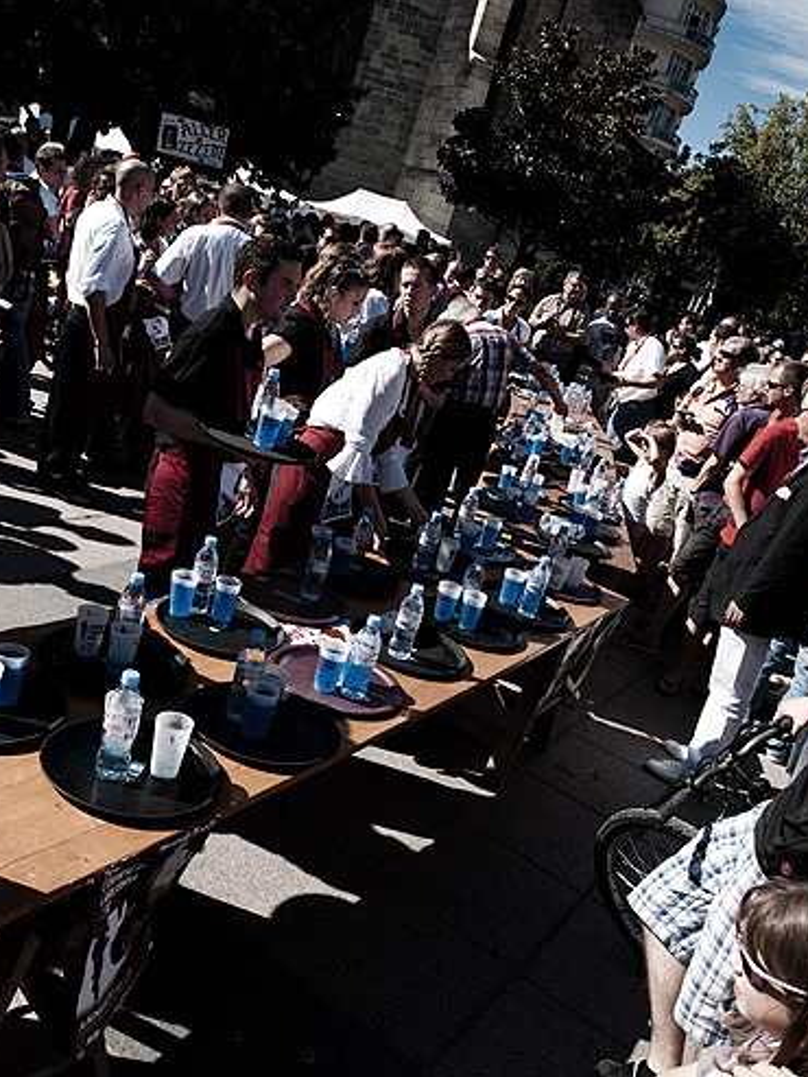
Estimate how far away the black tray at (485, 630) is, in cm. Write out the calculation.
Opposite edges: (455, 611), (519, 651)
Actual size ≈ 32.3 cm
Apparent size = √((519 − 455)² + (651 − 611)²) = 75 px
Focal length ≈ 960 px
Depth = focal length × actual size / apparent size = 960 × 32.3 / 75 = 413.4 cm
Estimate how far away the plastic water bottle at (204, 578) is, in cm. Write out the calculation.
Opposite edges: (205, 537), (205, 611)
Actual size ≈ 28.2 cm
Apparent size = 611 − 537 = 74 px
Depth = focal length × actual size / apparent size = 960 × 28.2 / 74 = 365.8 cm
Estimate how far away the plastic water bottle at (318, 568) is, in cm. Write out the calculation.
Opposite edges: (325, 525), (310, 603)
Actual size ≈ 32.3 cm
Apparent size = √((325 − 310)² + (603 − 525)²) = 79 px
Depth = focal length × actual size / apparent size = 960 × 32.3 / 79 = 392.5 cm
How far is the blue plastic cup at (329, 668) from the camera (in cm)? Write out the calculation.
Opposite edges: (334, 637), (327, 694)
Actual size ≈ 19.0 cm
Apparent size = √((334 − 327)² + (694 − 637)²) = 57 px
Depth = focal length × actual size / apparent size = 960 × 19.0 / 57 = 320.0 cm
